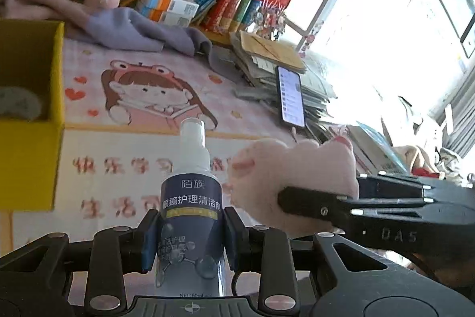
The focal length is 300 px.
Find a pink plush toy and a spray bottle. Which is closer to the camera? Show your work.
Pink plush toy: pixel (327, 169), depth: about 19.9 cm
Spray bottle: pixel (191, 245), depth: about 11.7 cm
Comparison: 11.7 < 19.9
Closer: spray bottle
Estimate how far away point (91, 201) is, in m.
0.31
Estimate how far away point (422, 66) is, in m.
1.72
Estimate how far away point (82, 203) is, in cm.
30.3
